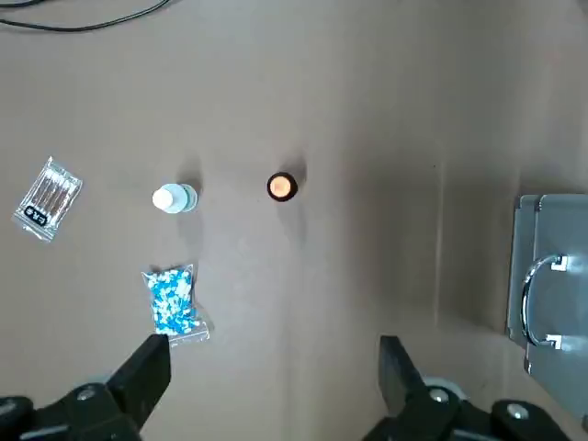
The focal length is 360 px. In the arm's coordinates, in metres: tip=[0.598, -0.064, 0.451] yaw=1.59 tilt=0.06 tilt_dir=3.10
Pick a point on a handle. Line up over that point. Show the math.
Handle: at (558, 261)
Going straight down, the gripper lands at: (294, 237)
Gap right in the picture ≈ 0.321 m
Gap up in the picture ≈ -0.011 m
Picture right, in the arm's axes = (cos(yaw), sin(yaw)) = (cos(1.59), sin(1.59)) = (-0.019, 1.000)
Picture up, in the arm's axes = (-sin(yaw), cos(yaw)) = (-1.000, -0.019)
Move = gap right · picture right + gap up · picture up = 0.321 · (-0.019, 1.000) + (-0.011) · (-1.000, -0.019) = (0.005, 0.321) m
Goal = tip + move = (0.598, -0.064) + (0.005, 0.321) = (0.603, 0.257) m
Distance to move = √(0.005² + 0.321²) = 0.321 m
Lined up already (within 0.02 m)? 0.321 ≥ 0.02, so no
